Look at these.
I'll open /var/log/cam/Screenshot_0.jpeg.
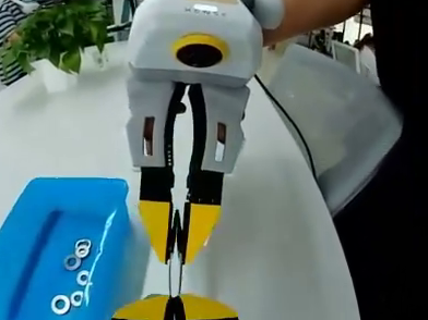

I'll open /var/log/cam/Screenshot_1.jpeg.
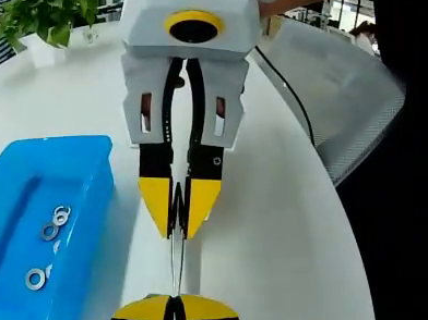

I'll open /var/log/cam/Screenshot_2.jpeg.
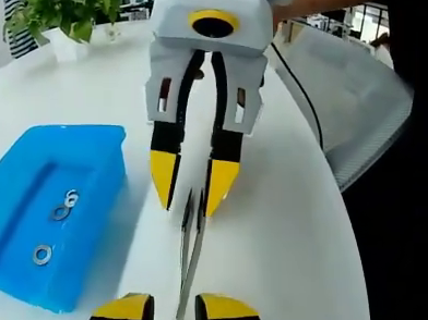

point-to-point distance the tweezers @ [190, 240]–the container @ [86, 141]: 14.0 cm.
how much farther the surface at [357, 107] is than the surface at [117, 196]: 9.4 cm.
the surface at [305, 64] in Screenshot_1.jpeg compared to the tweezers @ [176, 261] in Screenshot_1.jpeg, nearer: The tweezers @ [176, 261] in Screenshot_1.jpeg.
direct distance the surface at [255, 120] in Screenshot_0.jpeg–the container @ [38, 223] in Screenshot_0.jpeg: 40.3 cm.
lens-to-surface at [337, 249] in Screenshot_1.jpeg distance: 18.3 cm.
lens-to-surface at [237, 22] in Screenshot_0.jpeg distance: 9.0 cm.
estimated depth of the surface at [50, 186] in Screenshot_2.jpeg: 19.7 cm.
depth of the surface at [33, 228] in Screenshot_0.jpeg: 18.5 cm.
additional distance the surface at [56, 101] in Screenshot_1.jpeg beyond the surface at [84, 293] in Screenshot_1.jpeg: 22.4 cm.
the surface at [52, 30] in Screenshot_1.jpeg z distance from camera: 44.8 cm.
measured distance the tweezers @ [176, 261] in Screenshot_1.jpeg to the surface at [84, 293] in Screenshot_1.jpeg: 7.4 cm.
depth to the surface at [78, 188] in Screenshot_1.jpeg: 19.6 cm.
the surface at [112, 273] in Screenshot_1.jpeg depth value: 14.3 cm.
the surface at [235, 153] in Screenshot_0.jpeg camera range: 15.6 cm.
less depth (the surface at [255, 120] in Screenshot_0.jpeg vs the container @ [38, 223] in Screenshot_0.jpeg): The container @ [38, 223] in Screenshot_0.jpeg.
